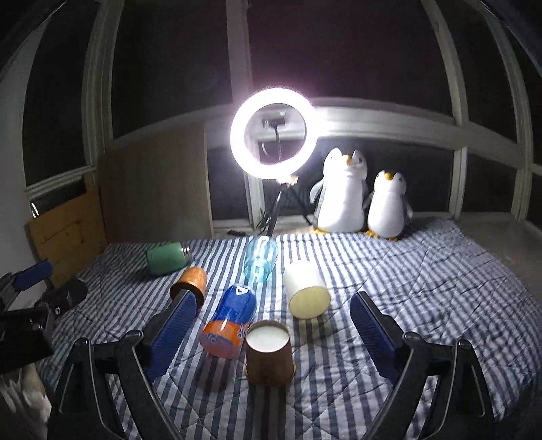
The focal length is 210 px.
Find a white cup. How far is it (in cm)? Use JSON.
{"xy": [307, 293], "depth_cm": 33.6}
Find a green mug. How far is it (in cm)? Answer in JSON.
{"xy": [166, 259], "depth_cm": 51.1}
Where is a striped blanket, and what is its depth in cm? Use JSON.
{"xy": [441, 286], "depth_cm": 34.5}
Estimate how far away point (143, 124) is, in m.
0.65
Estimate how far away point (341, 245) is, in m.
0.58
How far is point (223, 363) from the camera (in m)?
0.28
